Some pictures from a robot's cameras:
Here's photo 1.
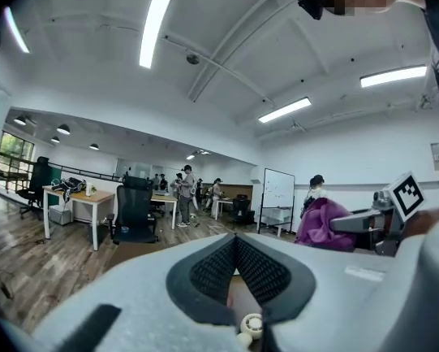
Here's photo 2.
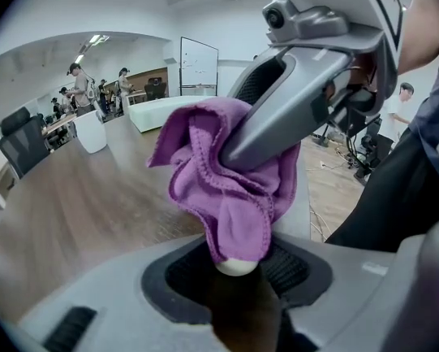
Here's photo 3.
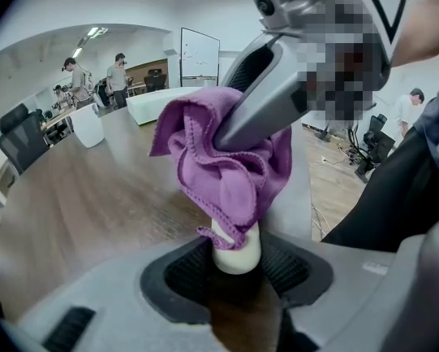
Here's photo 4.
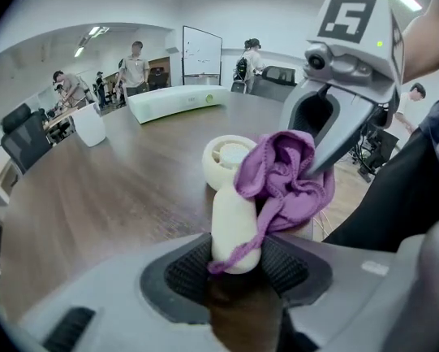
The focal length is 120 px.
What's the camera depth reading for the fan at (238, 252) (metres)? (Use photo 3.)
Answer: 0.06
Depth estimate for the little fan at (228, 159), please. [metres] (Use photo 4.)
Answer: 0.12
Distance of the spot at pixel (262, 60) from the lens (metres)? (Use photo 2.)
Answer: 0.10
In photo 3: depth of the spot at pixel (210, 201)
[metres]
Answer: 0.09
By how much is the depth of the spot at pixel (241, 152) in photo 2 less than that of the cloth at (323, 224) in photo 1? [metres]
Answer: 0.09
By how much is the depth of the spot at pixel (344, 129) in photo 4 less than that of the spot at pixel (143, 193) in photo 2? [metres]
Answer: 0.09
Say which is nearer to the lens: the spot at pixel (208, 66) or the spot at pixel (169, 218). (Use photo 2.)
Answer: spot at pixel (169, 218)
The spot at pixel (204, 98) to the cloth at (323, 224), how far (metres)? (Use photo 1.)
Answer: 3.60
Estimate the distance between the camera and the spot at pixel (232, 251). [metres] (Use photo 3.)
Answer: 0.07
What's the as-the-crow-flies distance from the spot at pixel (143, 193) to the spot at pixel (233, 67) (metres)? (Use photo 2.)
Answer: 3.50
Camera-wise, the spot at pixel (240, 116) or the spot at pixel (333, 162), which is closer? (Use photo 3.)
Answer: spot at pixel (240, 116)
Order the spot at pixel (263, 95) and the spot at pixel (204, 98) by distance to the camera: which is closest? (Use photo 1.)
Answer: spot at pixel (263, 95)
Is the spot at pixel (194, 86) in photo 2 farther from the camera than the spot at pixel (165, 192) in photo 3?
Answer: Yes
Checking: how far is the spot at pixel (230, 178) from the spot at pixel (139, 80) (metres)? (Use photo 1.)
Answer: 4.77
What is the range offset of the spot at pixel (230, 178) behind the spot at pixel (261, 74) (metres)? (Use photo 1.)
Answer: 3.52
